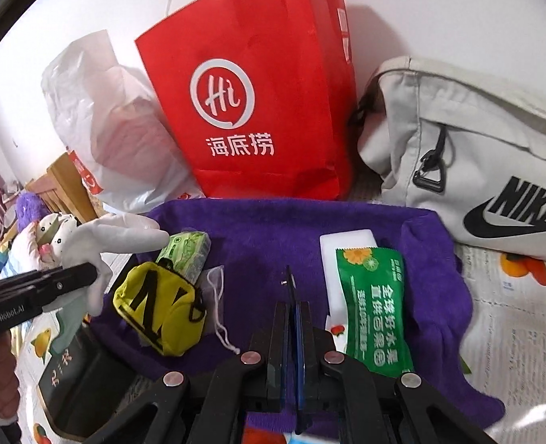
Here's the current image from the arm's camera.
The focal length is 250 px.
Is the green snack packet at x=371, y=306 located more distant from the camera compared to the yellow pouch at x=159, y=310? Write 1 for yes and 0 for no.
0

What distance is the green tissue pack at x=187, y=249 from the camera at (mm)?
about 261 millimeters

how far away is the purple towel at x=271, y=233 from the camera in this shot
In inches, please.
about 11.0 inches

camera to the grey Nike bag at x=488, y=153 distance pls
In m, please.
about 0.146 meters

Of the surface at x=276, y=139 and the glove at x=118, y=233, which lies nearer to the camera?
the glove at x=118, y=233

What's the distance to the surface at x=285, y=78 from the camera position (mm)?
about 200 millimeters

